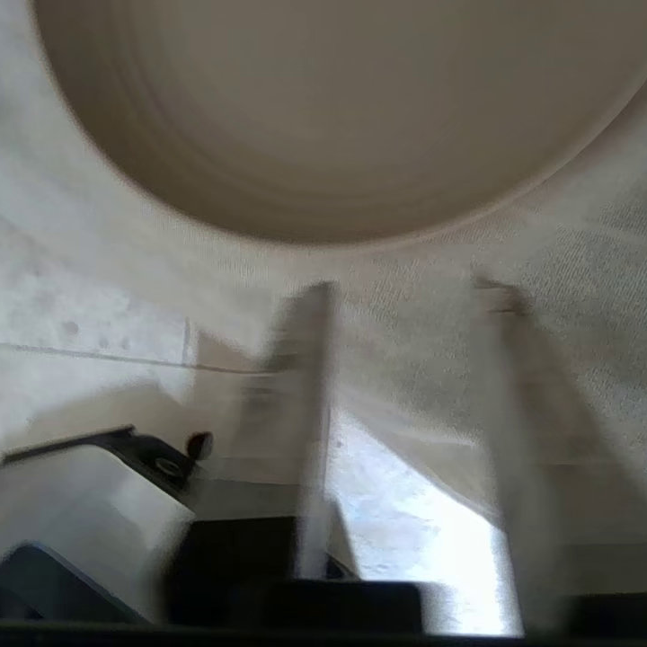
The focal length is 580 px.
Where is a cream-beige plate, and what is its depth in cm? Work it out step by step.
Location: (324, 122)
Opposite edges: (81, 122), (607, 122)
Size in the image = 607 - 81 = 526 px
Real size ≈ 15.1 cm
Depth = focal length * real size / size in the image = 580 * 15.1 / 526 = 16.7 cm
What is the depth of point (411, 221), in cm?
16.5
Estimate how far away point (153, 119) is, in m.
0.185
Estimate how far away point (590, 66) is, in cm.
15.9
